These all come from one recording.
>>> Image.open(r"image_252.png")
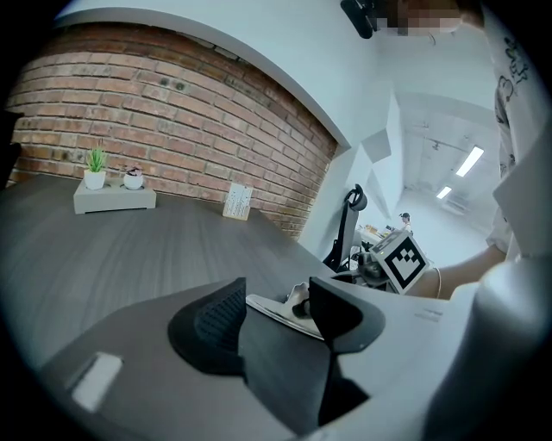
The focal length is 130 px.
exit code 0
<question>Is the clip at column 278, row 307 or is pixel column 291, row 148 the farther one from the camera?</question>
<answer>pixel column 291, row 148</answer>
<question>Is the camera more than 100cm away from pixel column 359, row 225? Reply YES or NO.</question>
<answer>YES</answer>
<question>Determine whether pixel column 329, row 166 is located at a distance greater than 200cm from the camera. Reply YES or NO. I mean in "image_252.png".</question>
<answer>NO</answer>
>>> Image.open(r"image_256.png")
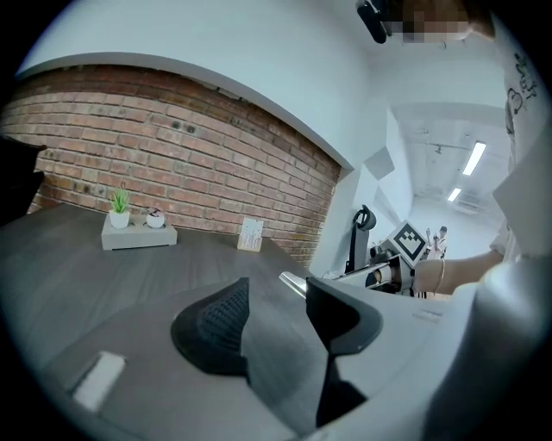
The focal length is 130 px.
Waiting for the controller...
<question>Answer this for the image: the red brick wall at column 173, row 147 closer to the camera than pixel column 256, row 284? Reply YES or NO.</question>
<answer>NO</answer>
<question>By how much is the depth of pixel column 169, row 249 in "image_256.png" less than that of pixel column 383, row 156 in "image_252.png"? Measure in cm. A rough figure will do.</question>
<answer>59cm</answer>
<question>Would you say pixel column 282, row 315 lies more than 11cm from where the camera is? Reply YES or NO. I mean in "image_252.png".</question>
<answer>YES</answer>
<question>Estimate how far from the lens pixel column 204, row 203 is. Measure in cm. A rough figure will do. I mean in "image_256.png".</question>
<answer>56cm</answer>
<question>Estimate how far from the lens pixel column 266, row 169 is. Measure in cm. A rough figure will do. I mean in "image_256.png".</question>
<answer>68cm</answer>
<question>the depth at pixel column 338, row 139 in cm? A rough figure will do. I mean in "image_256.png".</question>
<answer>74cm</answer>
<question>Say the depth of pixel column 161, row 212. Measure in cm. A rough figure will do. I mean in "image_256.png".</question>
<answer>34cm</answer>
